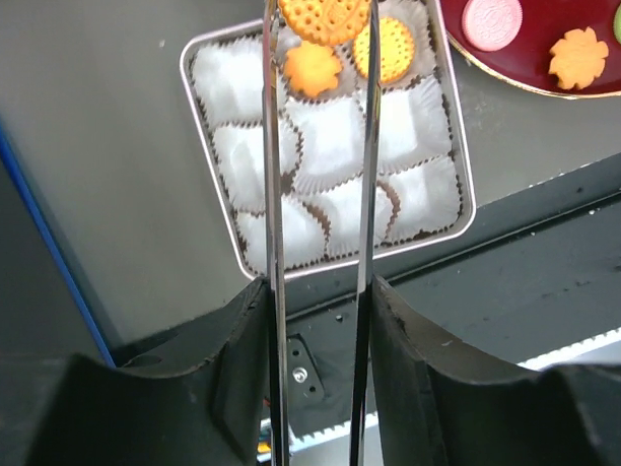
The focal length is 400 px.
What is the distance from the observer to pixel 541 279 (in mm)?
353

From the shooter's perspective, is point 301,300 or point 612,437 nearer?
point 612,437

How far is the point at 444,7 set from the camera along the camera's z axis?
309 mm

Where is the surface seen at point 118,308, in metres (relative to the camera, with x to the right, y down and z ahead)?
(-0.181, 0.071, 0.373)

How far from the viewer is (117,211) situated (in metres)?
0.35

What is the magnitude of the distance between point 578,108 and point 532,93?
0.04 meters

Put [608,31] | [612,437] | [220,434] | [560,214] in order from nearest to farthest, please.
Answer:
1. [612,437]
2. [220,434]
3. [608,31]
4. [560,214]

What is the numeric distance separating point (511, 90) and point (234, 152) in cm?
23.4

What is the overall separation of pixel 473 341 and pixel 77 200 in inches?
15.03

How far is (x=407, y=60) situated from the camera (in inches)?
11.98

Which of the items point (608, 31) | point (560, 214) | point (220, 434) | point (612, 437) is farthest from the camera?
point (560, 214)

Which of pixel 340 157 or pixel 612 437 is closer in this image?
pixel 612 437

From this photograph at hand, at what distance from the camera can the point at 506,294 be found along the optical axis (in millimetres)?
357

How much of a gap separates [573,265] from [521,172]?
9.9 cm

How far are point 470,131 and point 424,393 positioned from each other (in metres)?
0.31

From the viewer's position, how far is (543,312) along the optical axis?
357 mm

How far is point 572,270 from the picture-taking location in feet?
1.15

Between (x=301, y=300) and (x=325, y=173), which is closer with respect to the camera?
(x=325, y=173)

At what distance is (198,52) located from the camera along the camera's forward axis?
289 mm

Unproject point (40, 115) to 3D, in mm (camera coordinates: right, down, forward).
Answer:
(-231, -100, 338)

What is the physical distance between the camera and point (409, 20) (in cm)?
29.6

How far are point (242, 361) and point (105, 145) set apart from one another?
31.6cm

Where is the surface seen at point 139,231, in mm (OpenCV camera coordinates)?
(-154, -1, 357)
